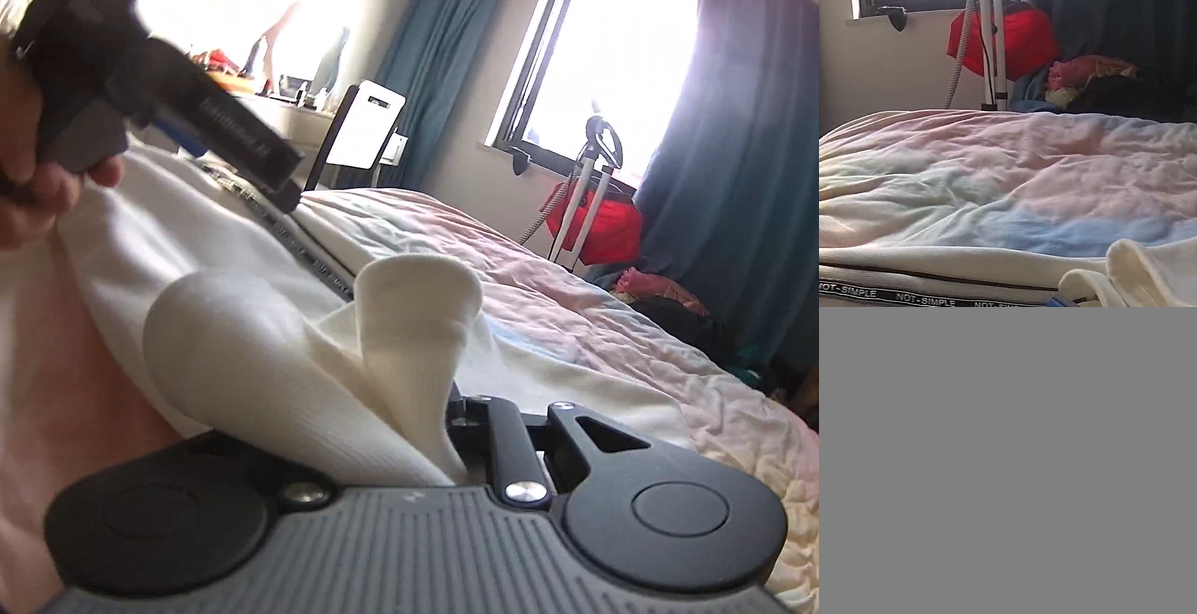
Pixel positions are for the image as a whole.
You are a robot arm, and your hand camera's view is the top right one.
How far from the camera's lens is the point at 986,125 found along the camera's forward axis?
643 mm

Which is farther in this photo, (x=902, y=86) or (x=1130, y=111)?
(x=902, y=86)

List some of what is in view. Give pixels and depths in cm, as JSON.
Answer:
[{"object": "bed", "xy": [1030, 182], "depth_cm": 48.8}, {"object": "black woven tape", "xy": [850, 292], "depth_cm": 21.9}]

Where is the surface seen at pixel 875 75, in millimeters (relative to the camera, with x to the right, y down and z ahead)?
(-623, -394, 1697)

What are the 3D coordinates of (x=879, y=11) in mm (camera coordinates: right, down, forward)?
(-584, -706, 1629)

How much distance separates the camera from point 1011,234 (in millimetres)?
367

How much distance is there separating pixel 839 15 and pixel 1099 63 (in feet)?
3.98

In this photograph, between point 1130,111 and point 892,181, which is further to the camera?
point 1130,111

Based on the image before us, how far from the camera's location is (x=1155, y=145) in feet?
2.04

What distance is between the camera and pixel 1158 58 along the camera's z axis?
1649 millimetres

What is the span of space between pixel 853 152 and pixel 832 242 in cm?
22.7

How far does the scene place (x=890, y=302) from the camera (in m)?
0.23

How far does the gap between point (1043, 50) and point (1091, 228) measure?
3.579ft

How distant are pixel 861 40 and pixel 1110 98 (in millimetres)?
1177

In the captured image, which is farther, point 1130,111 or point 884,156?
point 1130,111

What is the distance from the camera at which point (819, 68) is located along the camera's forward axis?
1.68 m

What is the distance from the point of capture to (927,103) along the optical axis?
1737mm

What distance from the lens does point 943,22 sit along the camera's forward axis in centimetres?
162.5
